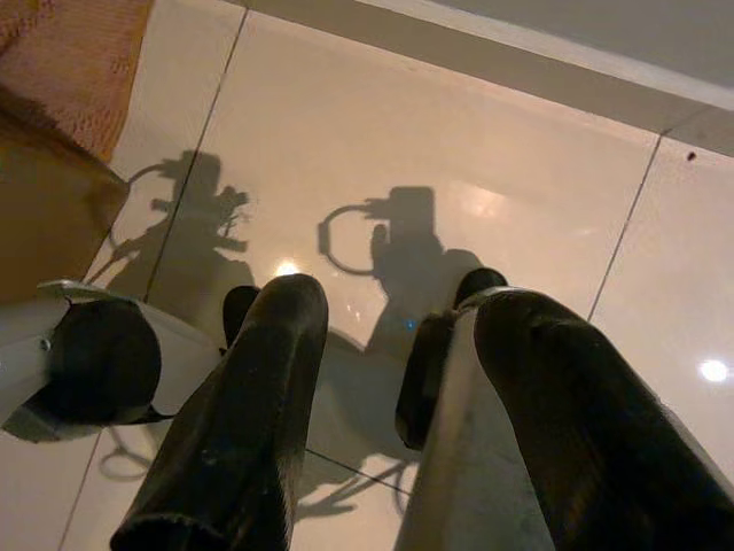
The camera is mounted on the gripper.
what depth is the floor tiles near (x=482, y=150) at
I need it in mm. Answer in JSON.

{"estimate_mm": 601}

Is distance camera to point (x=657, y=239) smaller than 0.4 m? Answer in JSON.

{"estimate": false}

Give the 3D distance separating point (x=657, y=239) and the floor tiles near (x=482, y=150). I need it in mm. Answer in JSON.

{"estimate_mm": 246}

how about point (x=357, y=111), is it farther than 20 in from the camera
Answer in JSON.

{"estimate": true}

